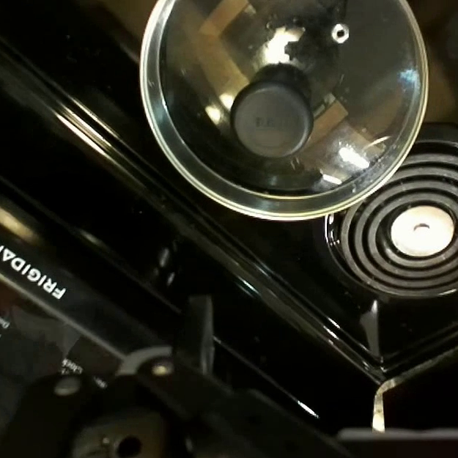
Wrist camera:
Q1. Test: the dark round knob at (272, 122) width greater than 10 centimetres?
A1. No

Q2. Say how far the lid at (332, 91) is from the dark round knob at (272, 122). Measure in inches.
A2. Roughly 3.5 inches

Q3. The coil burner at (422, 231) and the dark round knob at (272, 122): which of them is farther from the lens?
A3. The coil burner

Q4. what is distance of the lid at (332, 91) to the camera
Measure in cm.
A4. Roughly 40.7 centimetres

